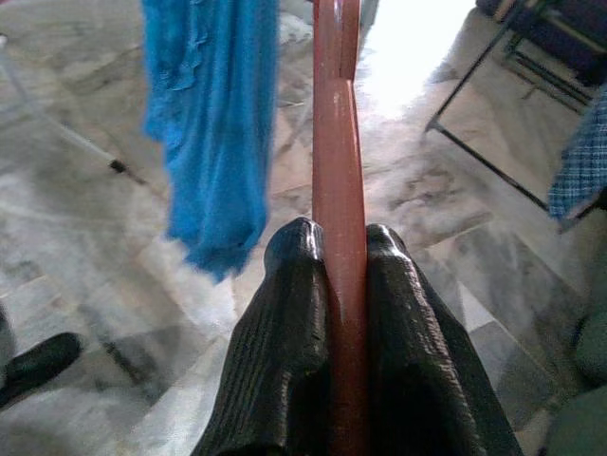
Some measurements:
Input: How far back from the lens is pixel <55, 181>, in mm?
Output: Maybe 928 millimeters.
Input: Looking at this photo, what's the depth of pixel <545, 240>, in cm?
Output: About 113.5 centimeters from the camera.
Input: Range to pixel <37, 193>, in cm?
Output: It's 90.6 centimeters away.
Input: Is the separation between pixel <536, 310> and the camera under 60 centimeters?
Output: No.
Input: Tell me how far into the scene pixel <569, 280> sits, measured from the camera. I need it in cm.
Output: Estimated at 107.4 centimeters.
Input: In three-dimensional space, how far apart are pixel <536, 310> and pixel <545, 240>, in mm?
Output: Straight line: 248 millimeters.
